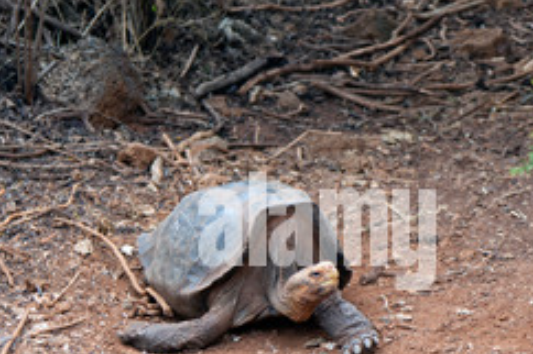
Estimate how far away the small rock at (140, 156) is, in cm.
602.3
